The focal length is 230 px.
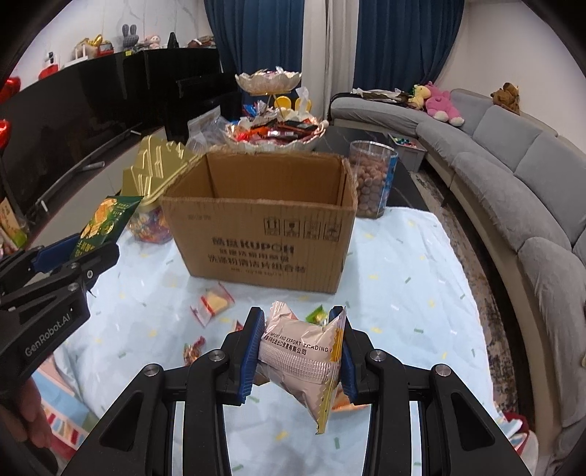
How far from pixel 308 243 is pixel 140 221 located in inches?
13.06

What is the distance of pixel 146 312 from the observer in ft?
0.945

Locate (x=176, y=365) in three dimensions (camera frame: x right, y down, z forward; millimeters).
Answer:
(-157, 149, 239)

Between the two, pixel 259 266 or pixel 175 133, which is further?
pixel 175 133

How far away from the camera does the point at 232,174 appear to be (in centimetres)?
35.7

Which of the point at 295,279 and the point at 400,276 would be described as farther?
the point at 400,276

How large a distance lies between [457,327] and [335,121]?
74.08 inches

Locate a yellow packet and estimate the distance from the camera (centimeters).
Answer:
(214, 304), 29.9 centimeters

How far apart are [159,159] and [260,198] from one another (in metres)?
0.221

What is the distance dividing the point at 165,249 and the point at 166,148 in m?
0.204

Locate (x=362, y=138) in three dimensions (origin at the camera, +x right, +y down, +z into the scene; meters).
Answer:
(0.284, -0.486, 0.857)

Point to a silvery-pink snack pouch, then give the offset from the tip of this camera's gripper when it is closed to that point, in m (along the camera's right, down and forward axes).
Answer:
[301,357], offset (0.001, 0.005, -0.046)

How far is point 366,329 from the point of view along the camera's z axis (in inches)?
11.11

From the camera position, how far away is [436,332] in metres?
0.269

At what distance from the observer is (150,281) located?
330mm

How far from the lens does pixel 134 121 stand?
4.044ft

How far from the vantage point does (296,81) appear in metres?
0.510

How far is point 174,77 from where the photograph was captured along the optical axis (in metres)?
1.372

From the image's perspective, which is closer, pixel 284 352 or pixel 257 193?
pixel 284 352
